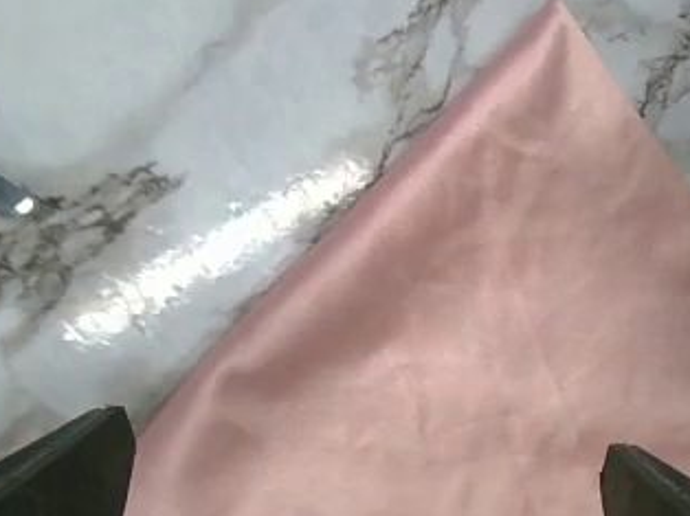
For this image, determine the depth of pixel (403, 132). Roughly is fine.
31 cm
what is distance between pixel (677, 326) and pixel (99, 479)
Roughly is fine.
27 cm
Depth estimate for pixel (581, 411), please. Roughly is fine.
32 cm
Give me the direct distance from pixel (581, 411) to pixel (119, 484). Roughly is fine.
21 cm
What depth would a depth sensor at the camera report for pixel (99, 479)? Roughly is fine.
14 cm
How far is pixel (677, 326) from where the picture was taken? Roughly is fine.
34 cm
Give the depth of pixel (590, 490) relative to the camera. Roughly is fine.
31 cm
